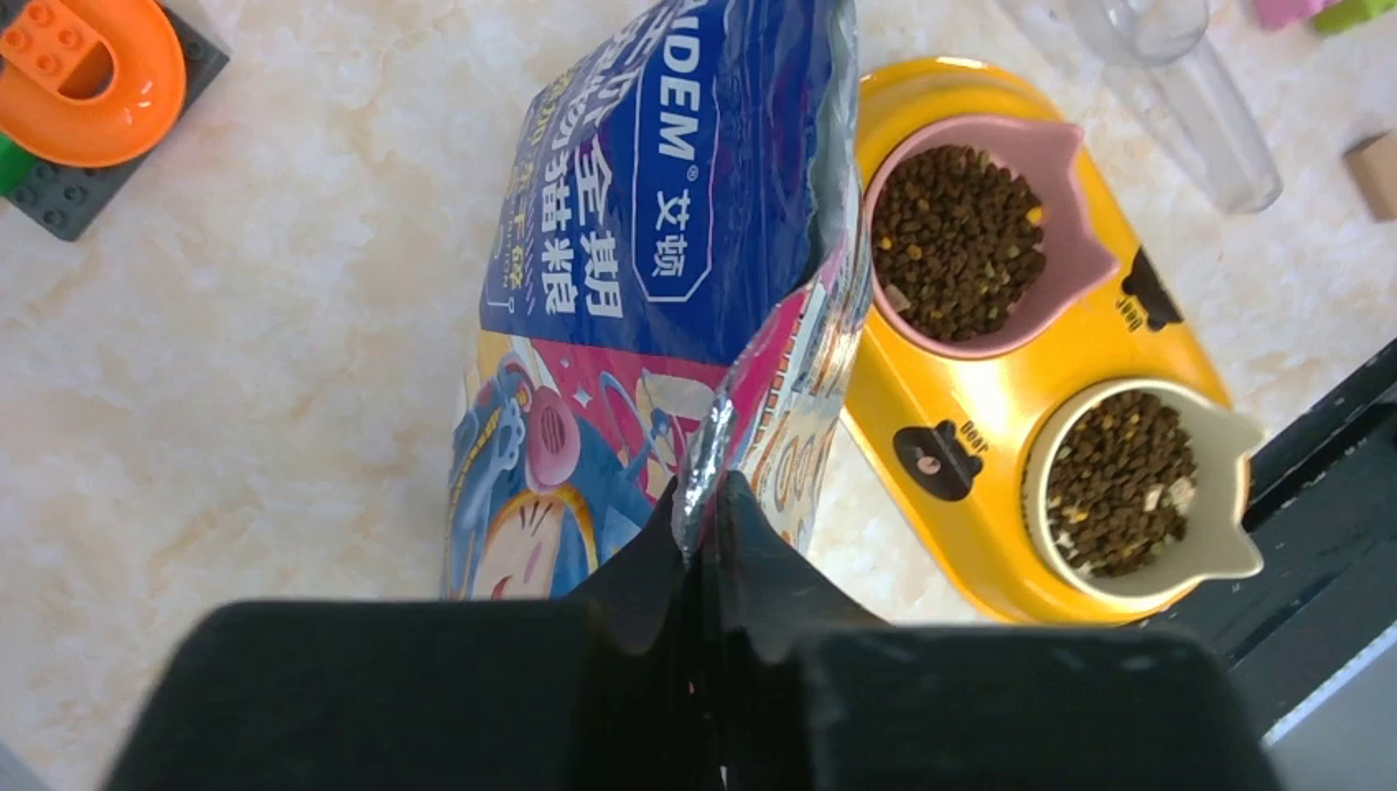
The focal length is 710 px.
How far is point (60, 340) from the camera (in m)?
0.377
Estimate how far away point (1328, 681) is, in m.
0.471
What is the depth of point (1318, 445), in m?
0.465
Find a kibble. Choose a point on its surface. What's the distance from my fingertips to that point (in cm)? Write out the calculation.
Where the fingertips would meet: pixel (710, 488), depth ≈ 14.9 cm
Kibble: pixel (957, 238), depth ≈ 38.2 cm
Ahead = object depth − fingertip depth = 38.2 − 14.9 = 23.3 cm
Right of the fingertips ≈ 13.3 cm
Down from the fingertips ≈ -10.4 cm
Distance = √(ahead² + right² + down²) = √(23.3² + 13.3² + (-10.4)²) = 28.8 cm
